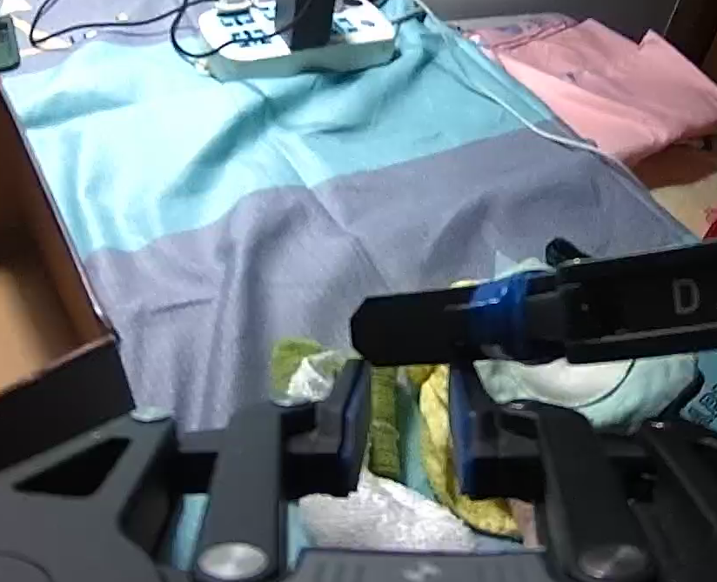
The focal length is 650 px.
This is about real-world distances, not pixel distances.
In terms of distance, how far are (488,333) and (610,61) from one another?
856mm

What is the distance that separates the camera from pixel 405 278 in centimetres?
39.9

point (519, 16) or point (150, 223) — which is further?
point (519, 16)

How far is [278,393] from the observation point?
32.3 cm

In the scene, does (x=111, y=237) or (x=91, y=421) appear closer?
(x=91, y=421)

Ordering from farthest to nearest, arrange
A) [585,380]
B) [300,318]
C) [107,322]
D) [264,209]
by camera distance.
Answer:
[264,209]
[300,318]
[585,380]
[107,322]

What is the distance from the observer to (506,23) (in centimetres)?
89.7

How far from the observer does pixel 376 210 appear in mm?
439

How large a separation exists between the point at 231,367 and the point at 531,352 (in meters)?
0.224

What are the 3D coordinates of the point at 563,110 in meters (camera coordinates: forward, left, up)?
(0.689, -0.231, 0.204)

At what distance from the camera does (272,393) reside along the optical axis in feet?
1.074

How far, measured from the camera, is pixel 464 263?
1.367 ft

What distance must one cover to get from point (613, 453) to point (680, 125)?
74.2cm

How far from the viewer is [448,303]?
147mm

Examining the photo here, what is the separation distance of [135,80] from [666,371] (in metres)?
0.444

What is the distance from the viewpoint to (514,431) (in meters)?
0.100

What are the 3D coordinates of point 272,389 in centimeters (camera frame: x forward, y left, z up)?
(32.8, 4.4, -5.0)

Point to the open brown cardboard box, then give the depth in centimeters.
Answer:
(40, 193), 26.6 centimeters
